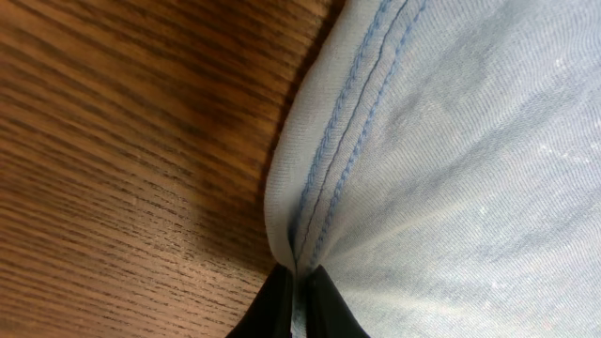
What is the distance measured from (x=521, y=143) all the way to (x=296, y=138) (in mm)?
65

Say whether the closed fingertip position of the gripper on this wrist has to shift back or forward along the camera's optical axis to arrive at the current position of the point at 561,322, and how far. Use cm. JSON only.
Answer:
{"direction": "forward", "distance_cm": 2.2}

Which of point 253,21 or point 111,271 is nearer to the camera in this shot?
point 253,21

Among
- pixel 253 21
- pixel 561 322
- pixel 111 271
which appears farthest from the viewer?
pixel 561 322

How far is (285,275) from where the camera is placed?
8.2 centimetres

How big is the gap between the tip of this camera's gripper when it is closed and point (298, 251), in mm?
9

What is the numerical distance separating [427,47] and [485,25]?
0.048 feet

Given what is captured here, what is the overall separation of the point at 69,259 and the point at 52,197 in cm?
2.0

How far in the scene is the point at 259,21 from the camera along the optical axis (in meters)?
0.070

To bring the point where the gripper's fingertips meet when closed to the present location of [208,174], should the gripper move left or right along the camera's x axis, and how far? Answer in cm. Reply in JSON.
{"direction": "left", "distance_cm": 2.5}

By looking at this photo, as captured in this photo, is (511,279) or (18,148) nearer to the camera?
(18,148)

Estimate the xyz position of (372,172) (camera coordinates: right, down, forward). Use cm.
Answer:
(2.0, 0.1, 8.7)

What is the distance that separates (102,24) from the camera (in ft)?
0.222

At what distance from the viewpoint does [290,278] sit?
0.085 m

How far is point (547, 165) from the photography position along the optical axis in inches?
3.54

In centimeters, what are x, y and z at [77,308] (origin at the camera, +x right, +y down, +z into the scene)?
(-7.1, 4.4, 9.6)

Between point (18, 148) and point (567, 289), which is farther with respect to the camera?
point (567, 289)

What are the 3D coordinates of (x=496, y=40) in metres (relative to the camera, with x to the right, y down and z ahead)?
(0.049, -0.032, 0.075)

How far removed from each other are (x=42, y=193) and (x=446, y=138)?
0.111 m

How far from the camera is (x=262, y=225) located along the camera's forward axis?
0.090 m

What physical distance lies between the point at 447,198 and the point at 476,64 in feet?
0.126

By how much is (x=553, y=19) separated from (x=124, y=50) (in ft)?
0.340

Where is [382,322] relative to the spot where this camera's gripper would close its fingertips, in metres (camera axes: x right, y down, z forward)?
(0.030, 0.022, 0.015)

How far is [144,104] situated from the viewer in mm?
75

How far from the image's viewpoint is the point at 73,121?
75 millimetres

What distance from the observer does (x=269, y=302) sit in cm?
6.7

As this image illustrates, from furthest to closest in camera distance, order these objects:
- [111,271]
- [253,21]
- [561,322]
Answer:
[561,322]
[111,271]
[253,21]
